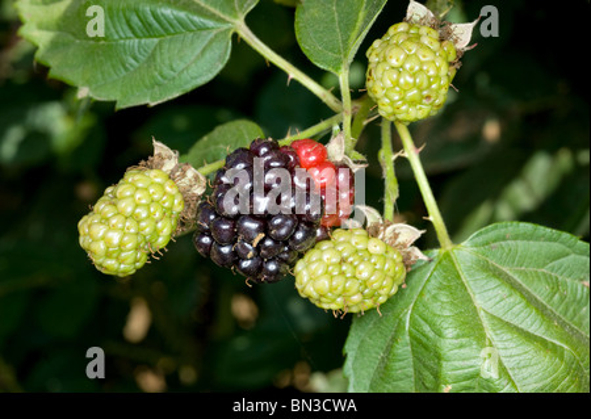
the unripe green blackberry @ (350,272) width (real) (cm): 1.2
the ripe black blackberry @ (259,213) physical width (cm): 1.9
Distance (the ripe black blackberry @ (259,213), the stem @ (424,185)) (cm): 3.0
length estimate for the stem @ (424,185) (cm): 2.1
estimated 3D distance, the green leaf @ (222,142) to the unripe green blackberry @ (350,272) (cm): 3.7
